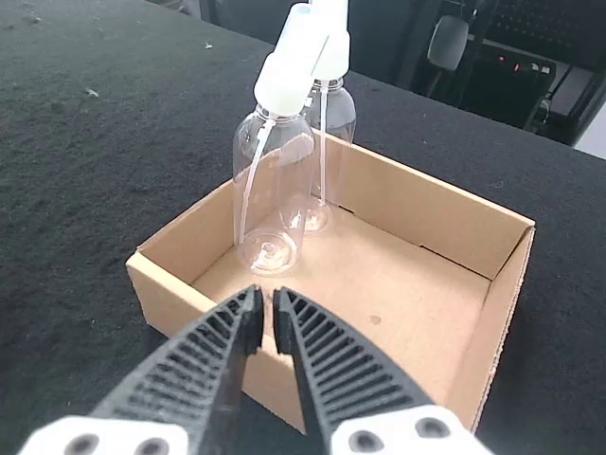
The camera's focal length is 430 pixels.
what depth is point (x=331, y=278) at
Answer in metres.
roughly 0.260 metres
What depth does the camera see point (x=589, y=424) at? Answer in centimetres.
roughly 21.1 centimetres
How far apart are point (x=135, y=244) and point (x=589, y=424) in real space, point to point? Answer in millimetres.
roughly 266 millimetres
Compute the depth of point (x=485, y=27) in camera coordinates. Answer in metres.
roughly 1.332 metres
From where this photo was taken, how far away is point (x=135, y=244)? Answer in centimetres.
roughly 26.8 centimetres
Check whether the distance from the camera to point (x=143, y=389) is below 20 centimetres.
yes
